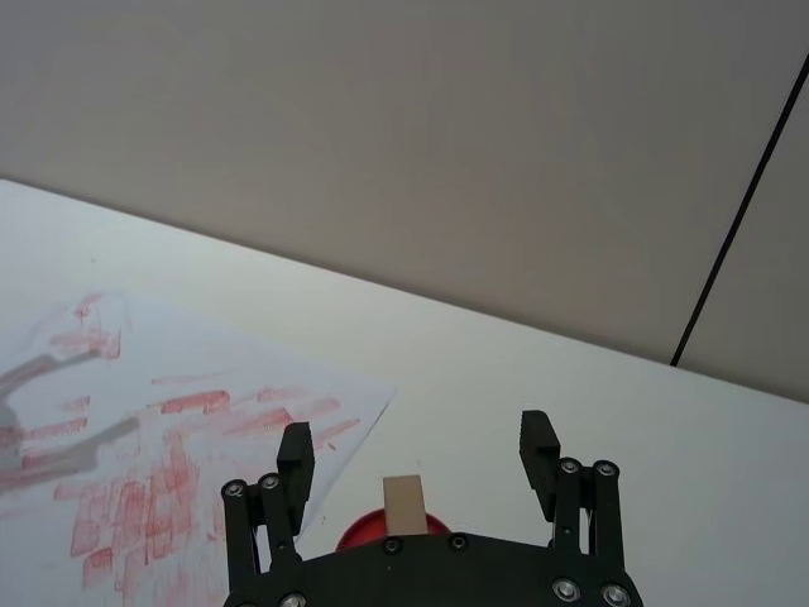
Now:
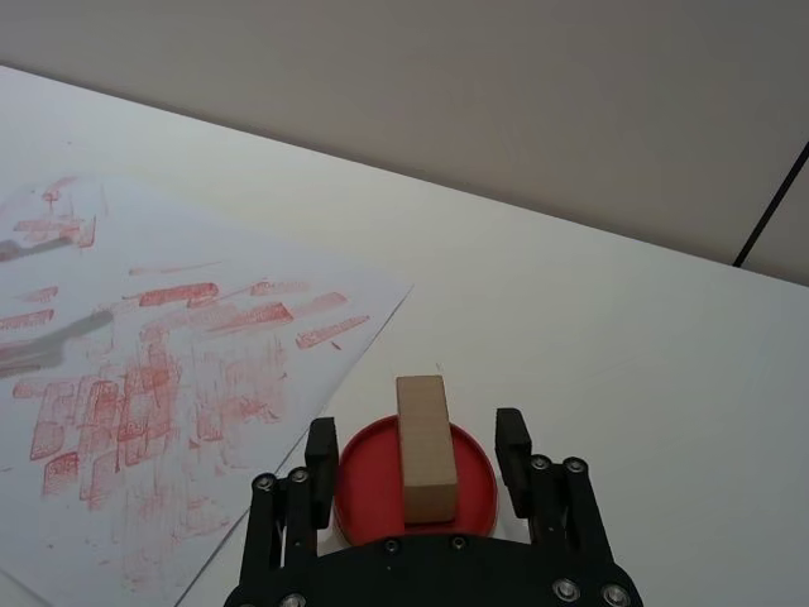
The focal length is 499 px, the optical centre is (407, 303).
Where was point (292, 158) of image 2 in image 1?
[291, 273]
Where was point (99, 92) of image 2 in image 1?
[119, 212]
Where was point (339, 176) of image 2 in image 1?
[332, 289]
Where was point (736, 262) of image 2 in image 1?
[673, 361]
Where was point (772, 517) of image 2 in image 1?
[698, 591]
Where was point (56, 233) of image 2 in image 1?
[86, 346]
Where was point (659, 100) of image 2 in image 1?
[597, 230]
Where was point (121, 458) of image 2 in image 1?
[150, 552]
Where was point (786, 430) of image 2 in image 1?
[711, 513]
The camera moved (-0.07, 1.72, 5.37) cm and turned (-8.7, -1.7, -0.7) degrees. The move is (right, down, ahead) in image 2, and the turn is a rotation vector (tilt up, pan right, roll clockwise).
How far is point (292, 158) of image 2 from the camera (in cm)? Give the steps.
In image 1: (291, 273)
Lens distortion: small
Corrected for the turn = (291, 273) rotated by (8.7, 1.7, 0.7) degrees = (305, 195)
Disparity in y = 195 - 158 = 37 px
Pixels from centre = 195 - 303 = -108 px
Depth = (focal length × move down - pixels from centre × move ahead) / disparity = (499 × 1.72 - (-108) × 5.37) / 37 = (858.28 - (-579.96)) / 37 = 1438.24 / 37 = 38.9 cm
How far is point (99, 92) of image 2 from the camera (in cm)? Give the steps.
In image 1: (119, 212)
Lens distortion: small
Corrected for the turn = (119, 212) rotated by (8.7, 1.7, 0.7) degrees = (129, 130)
Disparity in y = 130 - 92 = 38 px
Pixels from centre = 130 - 303 = -173 px
Depth = (focal length × move down - pixels from centre × move ahead) / disparity = (499 × 1.72 - (-173) × 5.37) / 38 = (858.28 - (-929.01)) / 38 = 1787.29 / 38 = 47.0 cm
